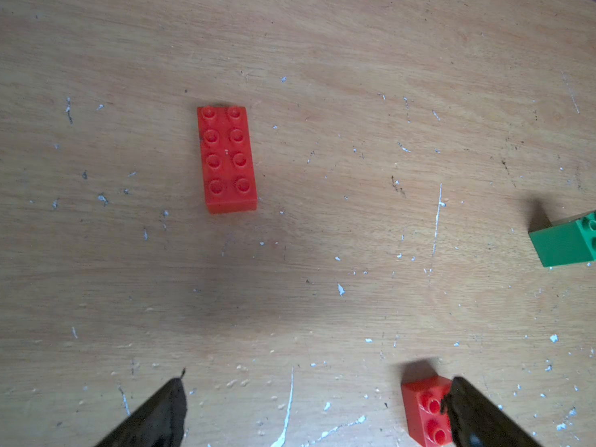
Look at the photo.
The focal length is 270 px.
gripper lateral delta to the green brick at <582, 240>	right 0.212 meters
the green brick at <582, 240> depth along approach from the gripper tips	0.125 meters
